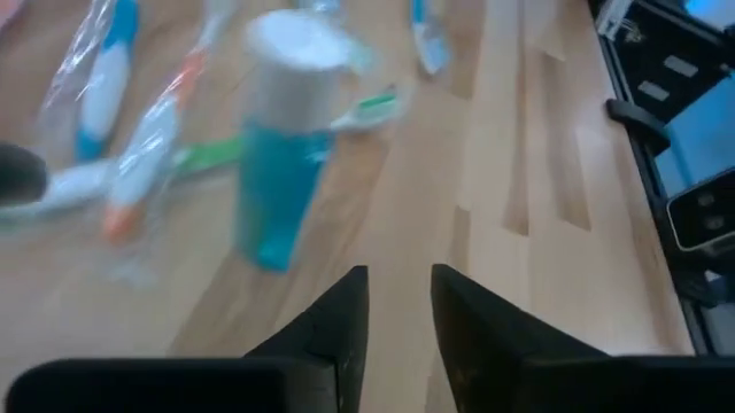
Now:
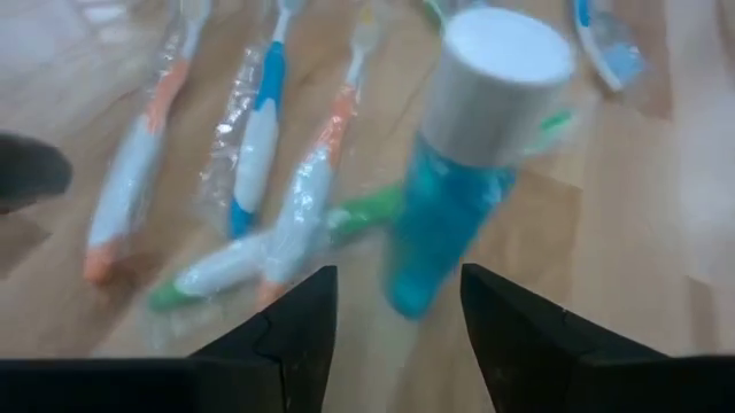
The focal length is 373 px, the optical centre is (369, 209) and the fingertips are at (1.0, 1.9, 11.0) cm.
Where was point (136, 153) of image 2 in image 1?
out of view
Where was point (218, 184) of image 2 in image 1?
[62, 111]
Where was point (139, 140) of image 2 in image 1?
out of view
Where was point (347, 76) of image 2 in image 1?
[200, 36]
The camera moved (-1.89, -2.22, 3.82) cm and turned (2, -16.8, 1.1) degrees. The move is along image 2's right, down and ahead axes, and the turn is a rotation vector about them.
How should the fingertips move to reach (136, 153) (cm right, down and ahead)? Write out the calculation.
Same point in image 1: out of view, so can't triangulate
Depth ≈ 14.6 cm
Right of the camera ≈ -9.3 cm
Down from the camera ≈ -2.2 cm
From the fingertips = (right, down, depth) − fingertips = (-9.3, -2.2, 14.6) − (1.0, 1.9, 11.0) = (-10.3, -4.1, 3.6) cm
Would the fingertips close on that exact spot? no
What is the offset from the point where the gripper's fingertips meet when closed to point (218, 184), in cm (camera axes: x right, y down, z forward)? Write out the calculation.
Same point in image 1: (62, 111)
Lens distortion: small
With the camera's turn undone = (62, 111) rotated by (-2, 16.8, -1.1) degrees = (213, 144)
Parallax in y = 144 − 184 = -40 px
Pixels from centre = 144 − 209 = -65 px
Depth = (focal length × move down − pixels from centre × move ahead) ÷ parallax = (373 × (-2.22) − (-65) × 3.82) ÷ (-40) = (-828.06 − (-248.3)) ÷ (-40) = -579.76 ÷ (-40) = 14.5 cm
Right of the camera = (x − centre x) × depth ÷ focal length = (218 − 369) × 14.5 ÷ 373 = -5.9 cm
Down from the camera = (y − centre y) × depth ÷ focal length = (184 − 209) × 14.5 ÷ 373 = -1.0 cm
From the fingertips = (right, down, depth) − fingertips = (-5.9, -1.0, 14.5) − (1.0, 1.9, 11.0) = (-6.9, -2.9, 3.5) cm
Would the fingertips close on that exact spot? no
